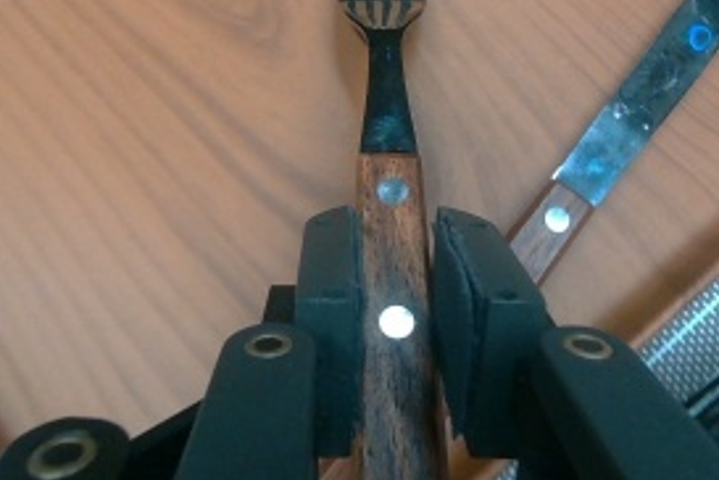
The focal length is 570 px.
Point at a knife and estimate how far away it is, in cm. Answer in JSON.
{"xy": [680, 51], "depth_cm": 15.5}
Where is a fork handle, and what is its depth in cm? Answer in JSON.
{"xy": [399, 447], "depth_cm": 8.2}
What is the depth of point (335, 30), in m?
0.16
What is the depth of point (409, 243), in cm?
10.3
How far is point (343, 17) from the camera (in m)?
0.16
